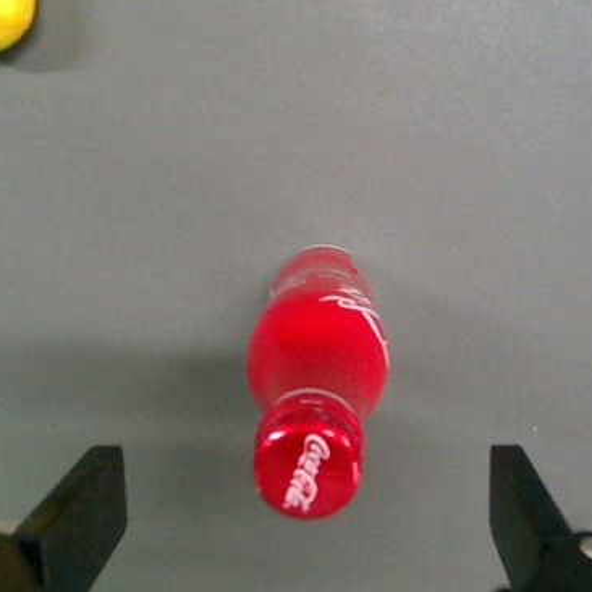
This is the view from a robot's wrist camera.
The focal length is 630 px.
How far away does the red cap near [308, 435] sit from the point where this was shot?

It's 14.6 cm away.

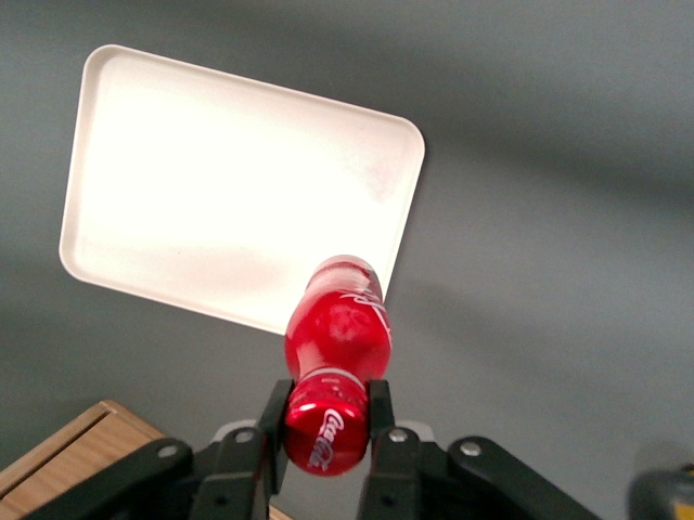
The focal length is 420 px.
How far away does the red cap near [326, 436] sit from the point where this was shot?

It's 12.2 cm away.

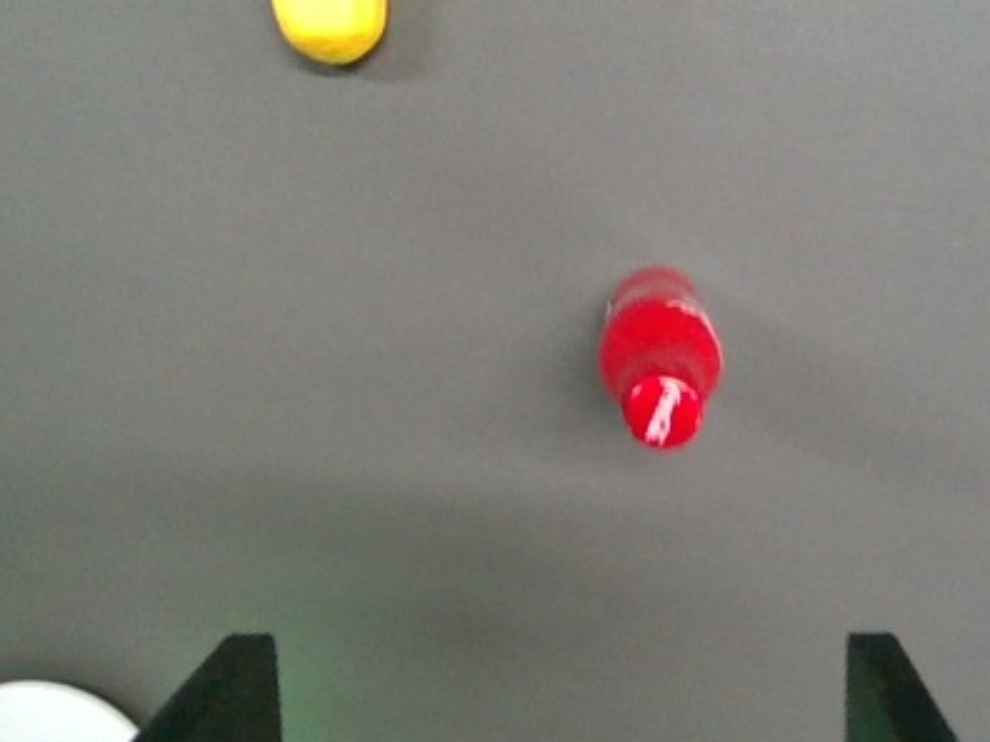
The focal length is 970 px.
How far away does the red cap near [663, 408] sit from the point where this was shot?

It's 32.3 cm away.

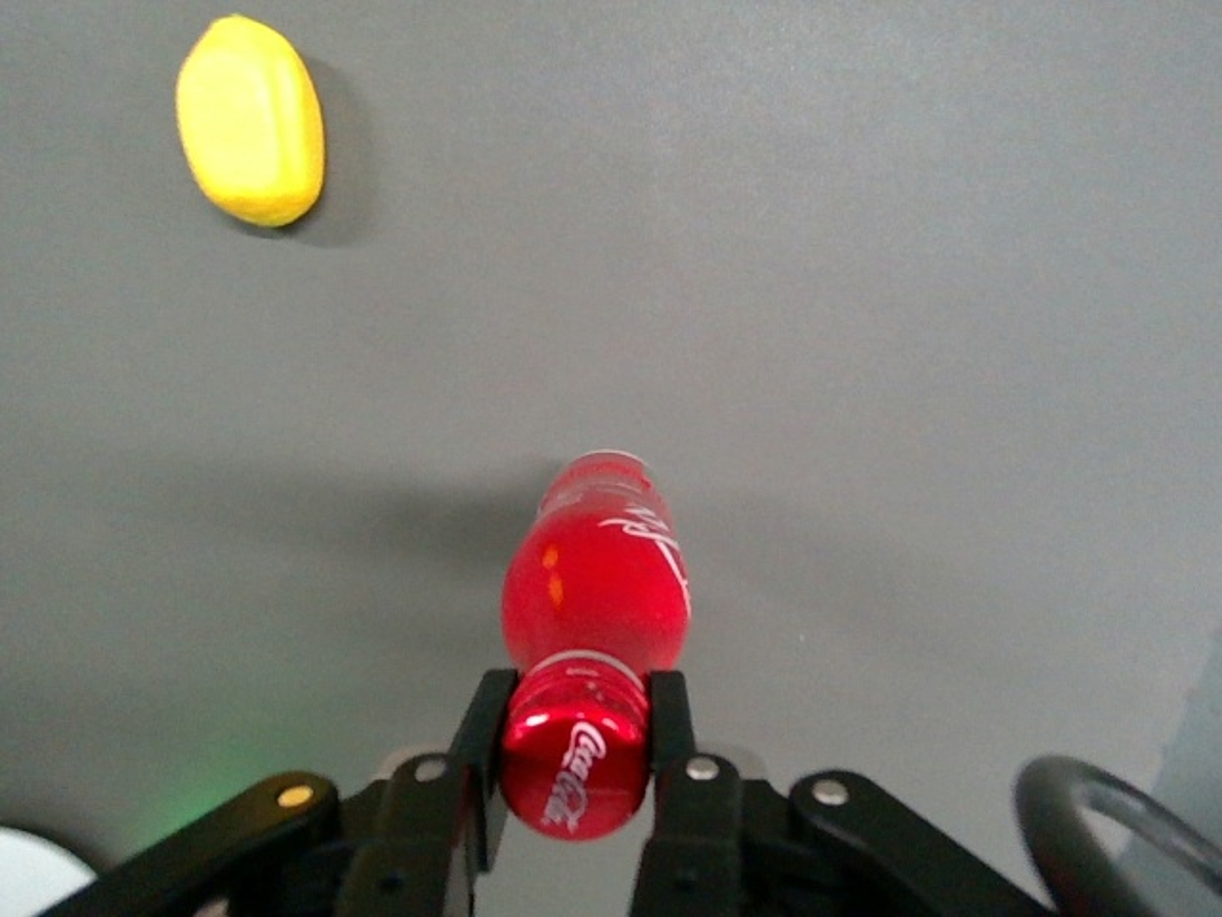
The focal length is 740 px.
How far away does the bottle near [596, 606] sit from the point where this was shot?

It's 16.5 cm away.

